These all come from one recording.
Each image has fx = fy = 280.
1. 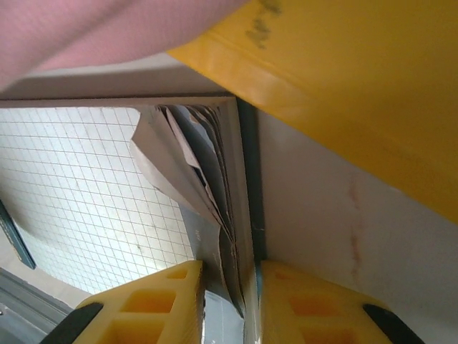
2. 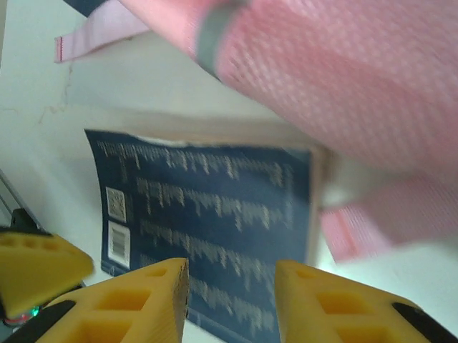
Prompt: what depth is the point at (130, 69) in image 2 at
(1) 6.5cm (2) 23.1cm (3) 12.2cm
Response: 2

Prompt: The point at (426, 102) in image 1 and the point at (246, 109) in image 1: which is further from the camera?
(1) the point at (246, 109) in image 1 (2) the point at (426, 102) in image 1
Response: 1

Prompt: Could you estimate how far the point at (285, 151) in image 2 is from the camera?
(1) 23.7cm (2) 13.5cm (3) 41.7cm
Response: 2

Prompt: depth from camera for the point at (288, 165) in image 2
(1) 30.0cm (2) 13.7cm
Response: 2

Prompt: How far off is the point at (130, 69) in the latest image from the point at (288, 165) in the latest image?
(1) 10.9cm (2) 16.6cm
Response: 2

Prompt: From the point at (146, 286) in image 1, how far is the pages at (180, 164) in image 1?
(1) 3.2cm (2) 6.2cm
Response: 1

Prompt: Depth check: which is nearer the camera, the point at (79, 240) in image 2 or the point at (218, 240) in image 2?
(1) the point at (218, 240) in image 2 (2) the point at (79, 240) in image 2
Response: 1

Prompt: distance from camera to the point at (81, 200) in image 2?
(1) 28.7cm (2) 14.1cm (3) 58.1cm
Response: 1

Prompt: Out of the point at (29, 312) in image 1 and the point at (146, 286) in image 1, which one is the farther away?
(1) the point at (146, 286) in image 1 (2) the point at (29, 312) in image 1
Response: 2

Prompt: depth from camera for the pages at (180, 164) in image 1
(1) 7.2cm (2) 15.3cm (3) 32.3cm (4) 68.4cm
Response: 1

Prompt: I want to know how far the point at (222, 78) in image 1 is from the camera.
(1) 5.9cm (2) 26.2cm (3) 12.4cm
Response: 1

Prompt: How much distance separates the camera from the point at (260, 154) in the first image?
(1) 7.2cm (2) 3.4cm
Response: 1

